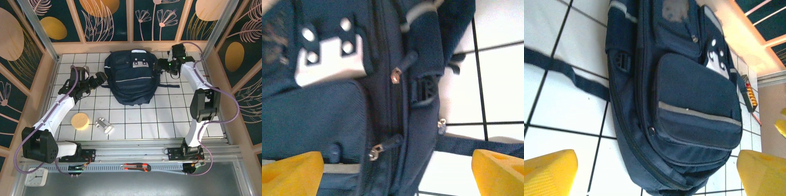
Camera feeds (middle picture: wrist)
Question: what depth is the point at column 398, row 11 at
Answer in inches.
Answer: 8.4 inches

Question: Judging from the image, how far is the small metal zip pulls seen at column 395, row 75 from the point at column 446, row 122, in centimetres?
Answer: 10.3 centimetres

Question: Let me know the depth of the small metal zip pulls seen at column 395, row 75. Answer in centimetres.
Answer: 19.8 centimetres

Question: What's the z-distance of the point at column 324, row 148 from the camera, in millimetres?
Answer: 192 millimetres

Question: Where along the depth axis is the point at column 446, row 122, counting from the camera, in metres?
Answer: 0.233 metres

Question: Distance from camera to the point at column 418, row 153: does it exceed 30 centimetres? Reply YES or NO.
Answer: NO

